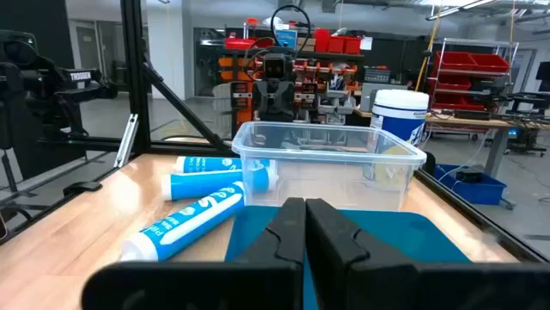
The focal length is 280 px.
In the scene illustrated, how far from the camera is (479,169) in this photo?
2.686 meters

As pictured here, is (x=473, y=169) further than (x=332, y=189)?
Yes

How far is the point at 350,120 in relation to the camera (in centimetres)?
220.1

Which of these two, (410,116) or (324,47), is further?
(324,47)

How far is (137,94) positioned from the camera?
702 millimetres

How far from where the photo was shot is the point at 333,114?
224.1 centimetres

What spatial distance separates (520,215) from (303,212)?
2.923 m

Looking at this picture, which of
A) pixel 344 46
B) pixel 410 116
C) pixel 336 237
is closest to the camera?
pixel 336 237

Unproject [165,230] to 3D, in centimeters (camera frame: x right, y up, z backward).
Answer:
(-13.8, -9.3, -34.6)

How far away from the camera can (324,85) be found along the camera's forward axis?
7.401 ft

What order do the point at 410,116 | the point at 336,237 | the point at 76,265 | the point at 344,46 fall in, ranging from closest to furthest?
the point at 336,237, the point at 76,265, the point at 410,116, the point at 344,46

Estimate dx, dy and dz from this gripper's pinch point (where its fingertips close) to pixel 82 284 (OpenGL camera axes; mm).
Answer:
(-233, -129, -207)

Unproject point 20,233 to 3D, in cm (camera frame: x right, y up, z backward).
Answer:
(-36.2, -11.0, -39.0)

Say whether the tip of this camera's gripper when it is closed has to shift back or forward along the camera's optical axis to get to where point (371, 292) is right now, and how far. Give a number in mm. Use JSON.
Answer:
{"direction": "back", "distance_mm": 61}

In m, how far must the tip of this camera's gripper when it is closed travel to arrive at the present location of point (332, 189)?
0.347

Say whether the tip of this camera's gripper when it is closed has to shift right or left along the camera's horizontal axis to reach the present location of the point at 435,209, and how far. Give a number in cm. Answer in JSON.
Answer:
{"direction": "right", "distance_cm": 29.4}

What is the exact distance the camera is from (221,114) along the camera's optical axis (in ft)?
9.469

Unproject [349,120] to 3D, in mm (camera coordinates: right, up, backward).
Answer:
(576, 276, -2212)

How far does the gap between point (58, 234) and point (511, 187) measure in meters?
3.548

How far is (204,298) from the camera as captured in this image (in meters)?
0.036

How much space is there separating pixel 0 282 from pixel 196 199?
27.1 centimetres

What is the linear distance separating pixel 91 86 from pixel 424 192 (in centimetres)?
100.3

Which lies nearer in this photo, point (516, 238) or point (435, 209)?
point (516, 238)

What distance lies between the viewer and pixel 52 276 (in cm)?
33.1

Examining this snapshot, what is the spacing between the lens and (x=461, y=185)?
7.709 ft

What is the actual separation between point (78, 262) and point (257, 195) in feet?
0.832

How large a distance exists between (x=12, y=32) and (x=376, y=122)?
803 millimetres
